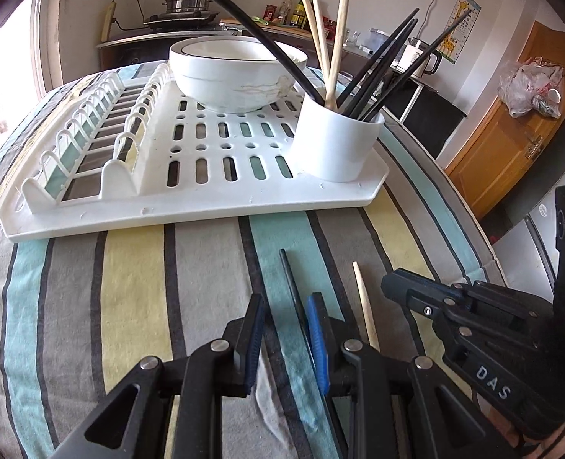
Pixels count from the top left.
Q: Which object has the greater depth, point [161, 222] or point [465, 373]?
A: Point [161, 222].
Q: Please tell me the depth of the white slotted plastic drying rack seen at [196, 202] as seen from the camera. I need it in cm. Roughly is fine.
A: 15 cm.
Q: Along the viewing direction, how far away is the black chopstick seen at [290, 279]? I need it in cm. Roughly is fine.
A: 14 cm.
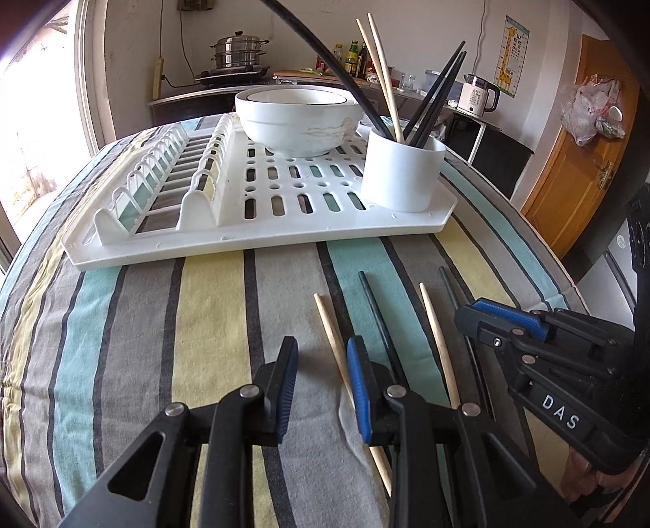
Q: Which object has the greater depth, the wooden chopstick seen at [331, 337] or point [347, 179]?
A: Point [347, 179].
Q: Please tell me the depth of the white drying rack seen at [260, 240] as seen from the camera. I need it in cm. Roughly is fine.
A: 16 cm.
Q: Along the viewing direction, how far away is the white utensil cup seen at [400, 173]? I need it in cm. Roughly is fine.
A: 18 cm.
